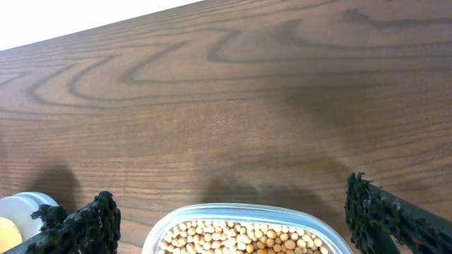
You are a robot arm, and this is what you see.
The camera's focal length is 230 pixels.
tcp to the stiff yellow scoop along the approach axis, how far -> 4.0 in
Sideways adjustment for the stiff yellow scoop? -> left by 9.1 in
